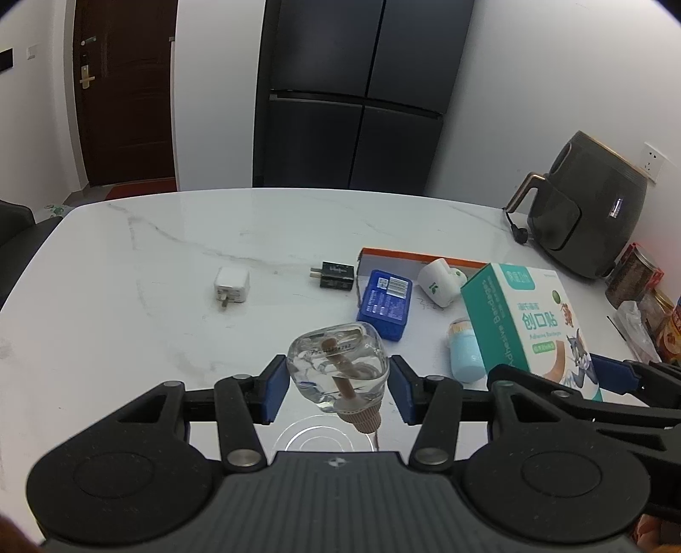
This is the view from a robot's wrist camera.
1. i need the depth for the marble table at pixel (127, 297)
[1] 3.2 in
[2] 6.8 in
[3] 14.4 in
[3]
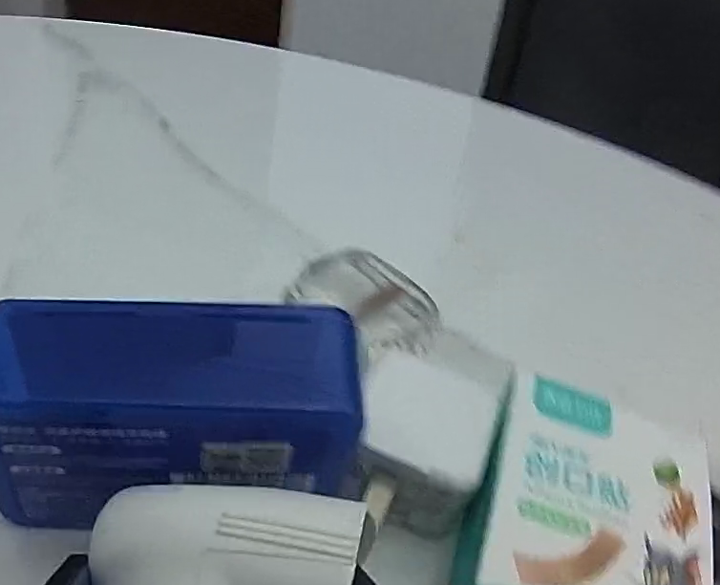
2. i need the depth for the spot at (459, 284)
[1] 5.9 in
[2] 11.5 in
[2]
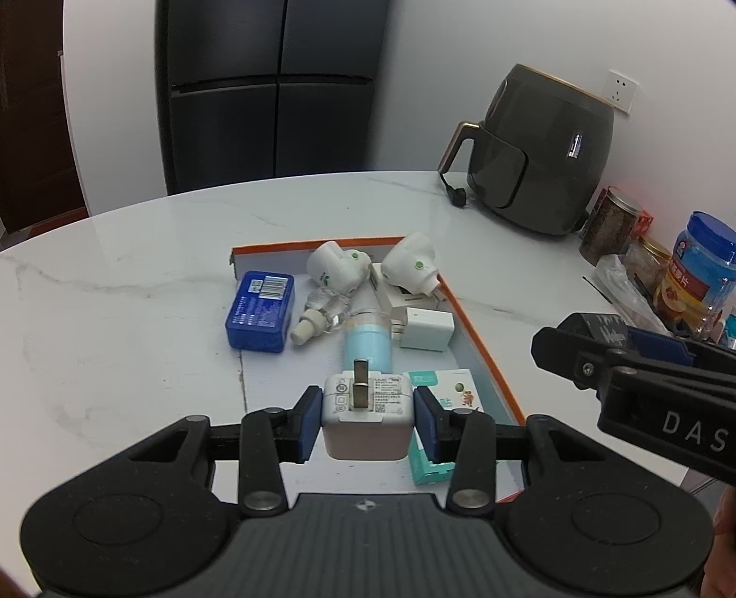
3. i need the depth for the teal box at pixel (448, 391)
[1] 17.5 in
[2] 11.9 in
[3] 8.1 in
[2]
